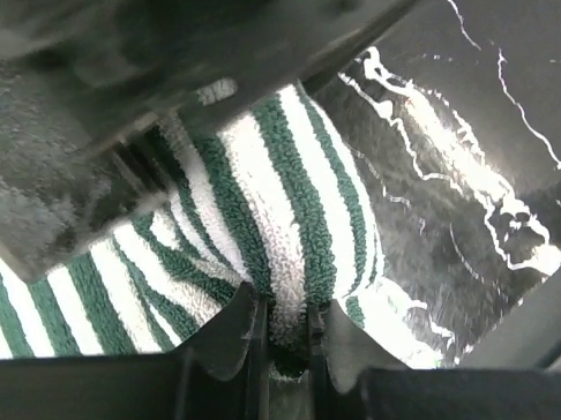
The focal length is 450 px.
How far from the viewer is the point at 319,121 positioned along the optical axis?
0.12 meters

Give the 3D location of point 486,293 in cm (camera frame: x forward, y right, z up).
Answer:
(18.9, 8.9, -3.6)

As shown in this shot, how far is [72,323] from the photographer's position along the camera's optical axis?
17.3 centimetres

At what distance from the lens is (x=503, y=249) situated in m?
0.19

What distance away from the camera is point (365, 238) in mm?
120

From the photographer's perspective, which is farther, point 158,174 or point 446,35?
point 446,35

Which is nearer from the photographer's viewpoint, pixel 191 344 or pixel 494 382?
pixel 494 382

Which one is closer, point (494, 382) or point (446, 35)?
point (494, 382)

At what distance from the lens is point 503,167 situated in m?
0.19

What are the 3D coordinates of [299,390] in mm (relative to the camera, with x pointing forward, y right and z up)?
(183, 8, -75)

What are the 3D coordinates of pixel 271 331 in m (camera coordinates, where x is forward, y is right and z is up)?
(0.119, -0.002, -0.033)

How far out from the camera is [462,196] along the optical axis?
192mm

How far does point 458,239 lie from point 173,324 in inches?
4.83

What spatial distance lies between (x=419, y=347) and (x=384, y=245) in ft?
0.15

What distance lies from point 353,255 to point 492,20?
0.15 m

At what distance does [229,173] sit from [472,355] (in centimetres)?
13.8

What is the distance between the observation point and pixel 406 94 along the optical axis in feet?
0.64

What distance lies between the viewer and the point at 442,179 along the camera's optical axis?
7.58 inches

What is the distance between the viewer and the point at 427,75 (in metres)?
0.20

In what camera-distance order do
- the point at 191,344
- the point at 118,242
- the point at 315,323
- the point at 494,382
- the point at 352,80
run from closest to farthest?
the point at 494,382, the point at 191,344, the point at 315,323, the point at 118,242, the point at 352,80

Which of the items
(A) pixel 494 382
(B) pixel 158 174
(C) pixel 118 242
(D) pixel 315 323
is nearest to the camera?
(A) pixel 494 382

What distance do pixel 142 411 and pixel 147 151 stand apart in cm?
9.8

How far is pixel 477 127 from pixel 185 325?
5.80 inches
